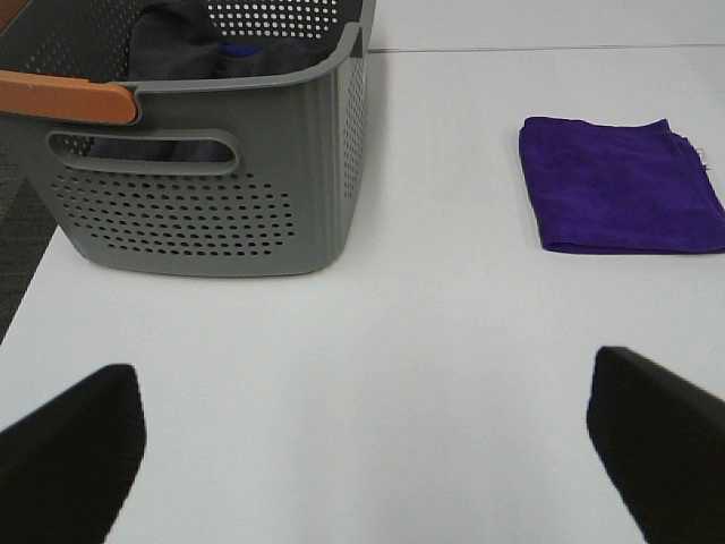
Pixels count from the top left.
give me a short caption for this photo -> purple cloth and laundry basket on a white table
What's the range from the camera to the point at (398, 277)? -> approx. 425 millimetres
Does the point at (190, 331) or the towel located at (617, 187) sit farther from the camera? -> the towel located at (617, 187)
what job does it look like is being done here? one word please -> folding
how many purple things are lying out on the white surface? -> there's just one.
